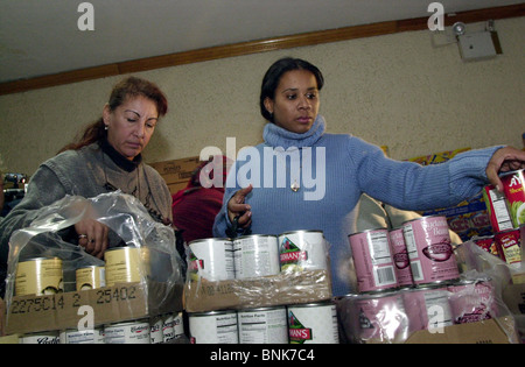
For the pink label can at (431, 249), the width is 78 millimetres.
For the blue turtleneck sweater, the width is 433 millimetres.
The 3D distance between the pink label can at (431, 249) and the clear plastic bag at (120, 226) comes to 574 millimetres.
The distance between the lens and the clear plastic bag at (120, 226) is 1028 millimetres.
